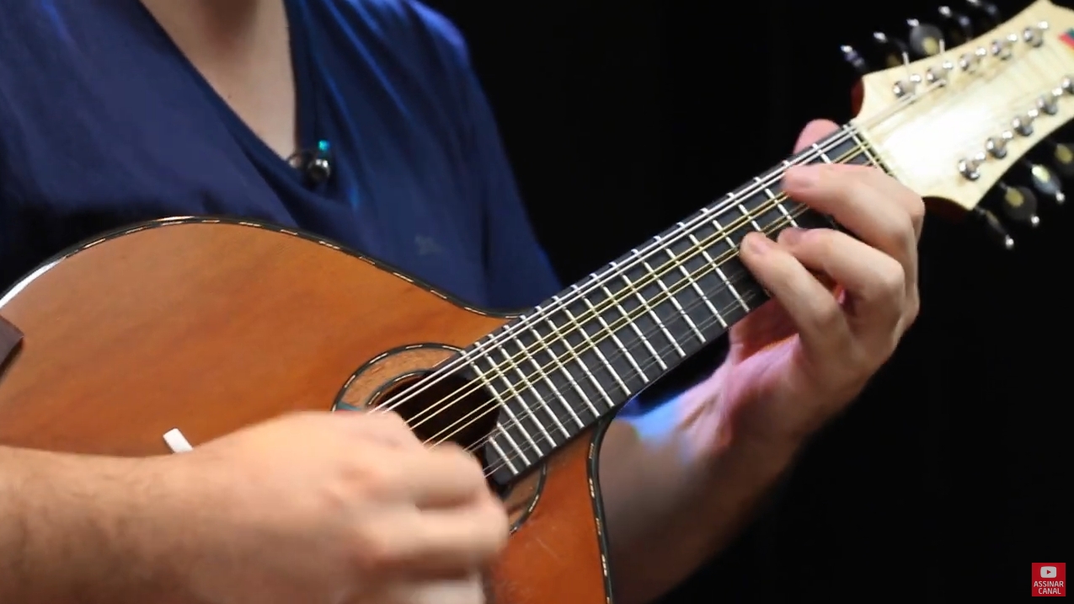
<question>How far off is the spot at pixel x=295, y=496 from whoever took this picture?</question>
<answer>The depth is 53.3 centimeters.</answer>
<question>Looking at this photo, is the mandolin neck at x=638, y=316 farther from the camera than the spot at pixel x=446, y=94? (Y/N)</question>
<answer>N.</answer>
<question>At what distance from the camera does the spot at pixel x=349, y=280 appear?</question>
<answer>66.2 centimeters.</answer>
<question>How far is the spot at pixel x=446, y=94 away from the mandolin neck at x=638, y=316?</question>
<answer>Approximately 20.3 centimeters.</answer>
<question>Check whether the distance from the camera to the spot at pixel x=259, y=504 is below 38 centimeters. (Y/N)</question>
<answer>N.</answer>
